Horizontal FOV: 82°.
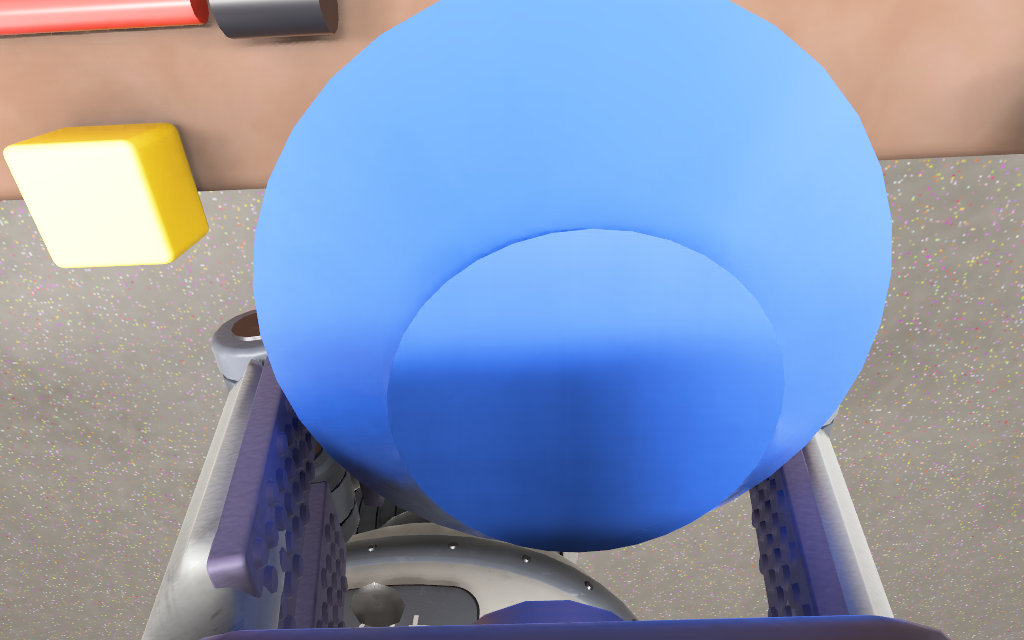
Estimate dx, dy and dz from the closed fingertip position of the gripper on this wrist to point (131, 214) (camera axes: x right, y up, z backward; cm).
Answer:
(-18.0, 5.1, -14.0)

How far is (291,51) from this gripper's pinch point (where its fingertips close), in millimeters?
223

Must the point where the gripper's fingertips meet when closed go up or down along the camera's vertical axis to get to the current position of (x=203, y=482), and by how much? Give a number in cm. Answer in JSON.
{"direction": "down", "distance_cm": 1.7}

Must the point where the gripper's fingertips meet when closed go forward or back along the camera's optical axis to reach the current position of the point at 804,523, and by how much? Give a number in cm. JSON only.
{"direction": "back", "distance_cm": 6.1}

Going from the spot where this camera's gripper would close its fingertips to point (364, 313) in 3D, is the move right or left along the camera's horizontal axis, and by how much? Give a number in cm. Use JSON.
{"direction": "left", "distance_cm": 1.8}

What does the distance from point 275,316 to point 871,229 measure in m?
0.062

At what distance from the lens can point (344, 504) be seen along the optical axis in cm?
10.8

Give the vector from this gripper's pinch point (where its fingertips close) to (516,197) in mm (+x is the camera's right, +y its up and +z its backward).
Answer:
(-4, 12, 84)

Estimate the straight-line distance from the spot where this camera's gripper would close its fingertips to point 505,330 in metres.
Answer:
0.085

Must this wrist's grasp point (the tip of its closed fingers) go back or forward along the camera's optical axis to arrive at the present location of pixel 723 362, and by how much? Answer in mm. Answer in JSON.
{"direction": "back", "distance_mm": 83}

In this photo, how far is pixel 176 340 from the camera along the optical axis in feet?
4.278

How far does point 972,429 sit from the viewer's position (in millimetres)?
1414

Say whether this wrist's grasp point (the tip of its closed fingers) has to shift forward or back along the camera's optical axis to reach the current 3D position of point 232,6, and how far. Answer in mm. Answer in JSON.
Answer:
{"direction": "forward", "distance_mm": 104}

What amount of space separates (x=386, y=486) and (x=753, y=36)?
0.207 ft

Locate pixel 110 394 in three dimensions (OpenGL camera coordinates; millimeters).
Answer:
(-940, -175, -1379)

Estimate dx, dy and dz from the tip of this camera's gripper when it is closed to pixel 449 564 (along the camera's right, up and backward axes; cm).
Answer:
(-4.3, -15.1, -23.5)

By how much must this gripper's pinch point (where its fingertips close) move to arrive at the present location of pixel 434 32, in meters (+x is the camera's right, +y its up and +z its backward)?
(-0.011, 0.027, 0.082)

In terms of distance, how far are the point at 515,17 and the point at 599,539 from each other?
50 millimetres

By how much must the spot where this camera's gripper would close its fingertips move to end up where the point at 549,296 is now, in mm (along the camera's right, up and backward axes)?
(-1, 4, 86)

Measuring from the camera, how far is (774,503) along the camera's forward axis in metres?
0.079
